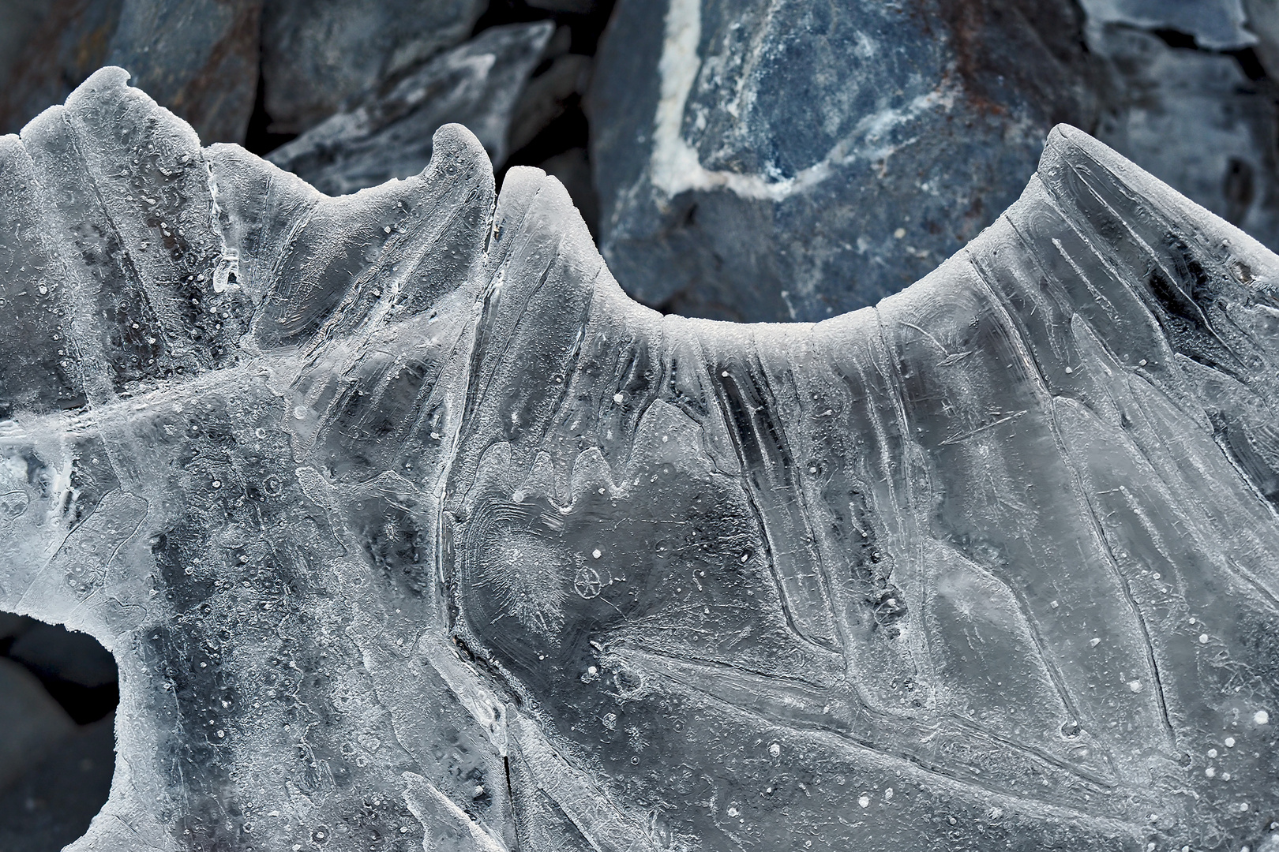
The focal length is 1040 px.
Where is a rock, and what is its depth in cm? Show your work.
Pixel: (421, 111)
Edge pixels: (298, 175), (552, 32)
Apparent size = sqrt((552 - 298)**2 + (175 - 32)**2) = 291 px
Real size ~ 8.0 cm
Depth = focal length * real size / apparent size = 1040 * 8.0 / 291 = 28.6 cm
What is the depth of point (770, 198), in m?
0.251
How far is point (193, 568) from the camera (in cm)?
21.7
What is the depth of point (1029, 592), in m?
0.210
